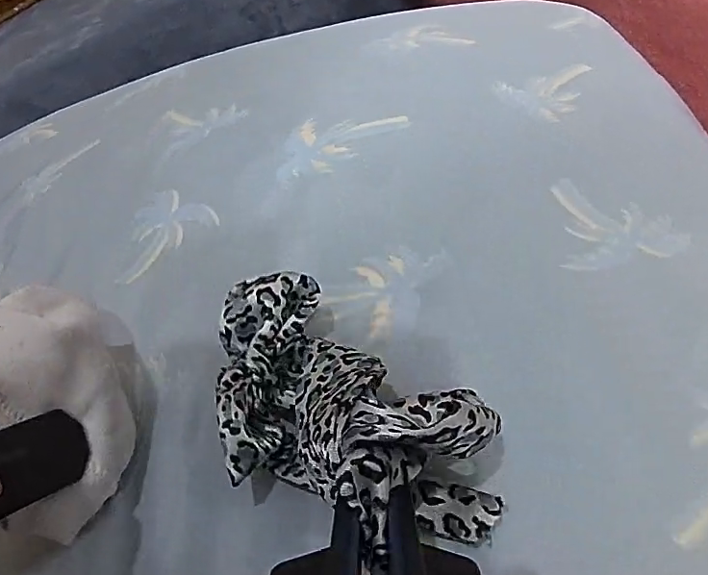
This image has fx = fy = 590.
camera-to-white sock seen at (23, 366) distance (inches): 5
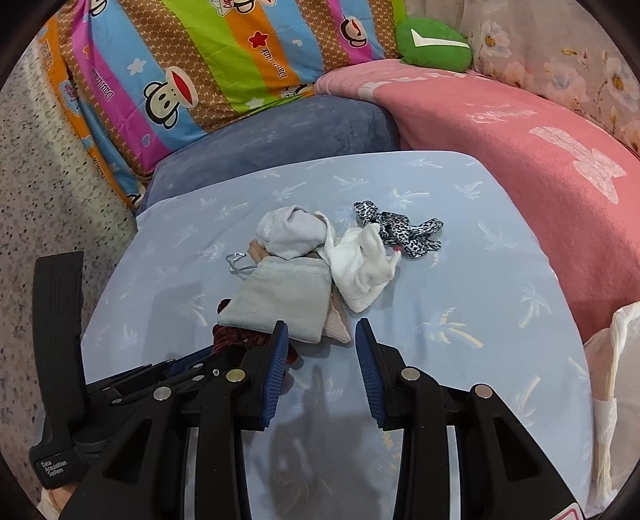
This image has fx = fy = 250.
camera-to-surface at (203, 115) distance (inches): 26
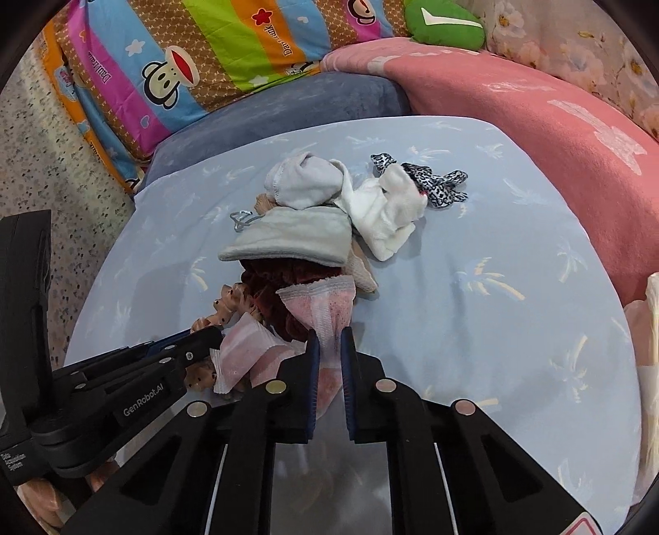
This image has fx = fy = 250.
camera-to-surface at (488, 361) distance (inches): 5
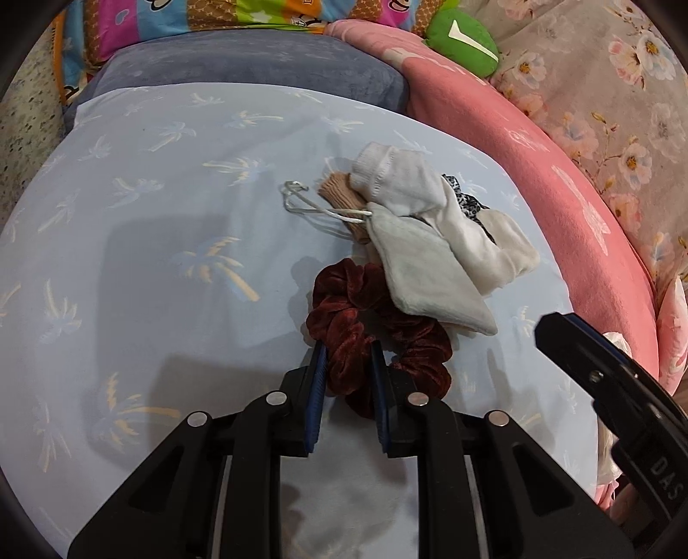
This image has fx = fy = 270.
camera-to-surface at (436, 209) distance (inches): 7
